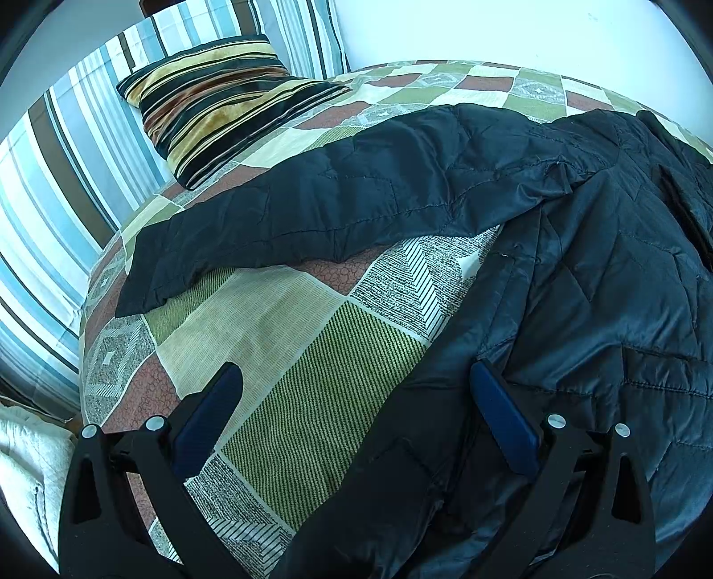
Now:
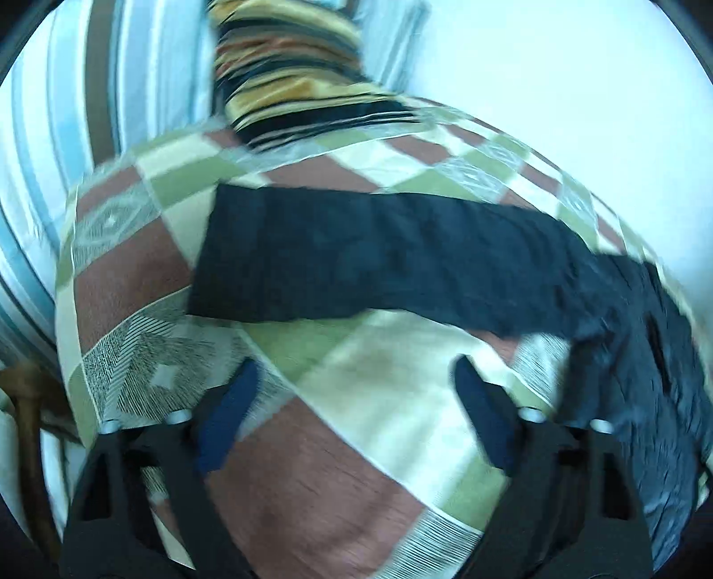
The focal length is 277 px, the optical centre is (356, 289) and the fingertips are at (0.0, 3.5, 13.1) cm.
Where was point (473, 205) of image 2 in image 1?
[346, 140]
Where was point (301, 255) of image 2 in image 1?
[176, 256]
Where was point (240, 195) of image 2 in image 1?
[155, 229]
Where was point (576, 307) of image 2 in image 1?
[475, 184]
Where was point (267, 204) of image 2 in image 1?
[168, 229]
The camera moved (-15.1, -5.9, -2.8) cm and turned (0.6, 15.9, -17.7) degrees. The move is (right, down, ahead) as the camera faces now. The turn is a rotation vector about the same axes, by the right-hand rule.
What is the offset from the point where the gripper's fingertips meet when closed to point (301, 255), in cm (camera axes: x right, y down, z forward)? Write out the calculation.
Same point in image 1: (176, 256)
Lens distortion: too large to triangulate
Depth by eye ≈ 18.1 cm
Right of the camera = (x − centre x) × depth ÷ focal length = (301 − 356) × 18.1 ÷ 277 = -3.6 cm
Down from the camera = (y − centre y) × depth ÷ focal length = (255 − 289) × 18.1 ÷ 277 = -2.2 cm
From the fingertips = (right, down, depth) − fingertips = (-3.6, -2.2, 18.1) − (0.0, 3.5, 13.1) = (-3.6, -5.7, 5.0) cm
Would closing now pinch that exact spot? no
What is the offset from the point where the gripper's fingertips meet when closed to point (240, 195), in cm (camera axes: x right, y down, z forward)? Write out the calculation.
Same point in image 1: (155, 229)
Lens distortion: too large to triangulate
Depth by eye ≈ 20.2 cm
Right of the camera ≈ -9.4 cm
Down from the camera ≈ -7.6 cm
From the fingertips = (right, down, depth) − fingertips = (-9.4, -7.6, 20.2) − (0.0, 3.5, 13.1) = (-9.4, -11.1, 7.1) cm
Would closing now pinch that exact spot? no
